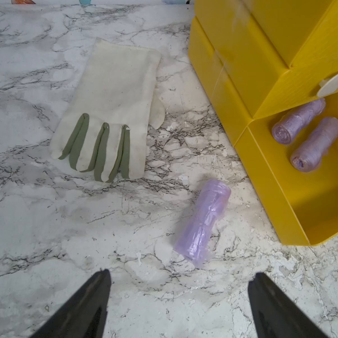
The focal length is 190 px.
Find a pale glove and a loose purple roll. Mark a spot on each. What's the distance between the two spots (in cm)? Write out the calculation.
Pale glove: pixel (109, 103), depth ≈ 32.3 cm
Loose purple roll: pixel (203, 222), depth ≈ 24.4 cm
Gap in the image plane ≈ 22.7 cm
Depth gap = 32.3 - 24.4 = 7.9 cm
Distance = √(gap in the image plane² + depth gap²) = √(22.7² + 7.9²) = 24.0 cm
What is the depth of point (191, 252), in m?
0.229
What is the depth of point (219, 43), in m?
0.261
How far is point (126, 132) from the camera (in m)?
0.300
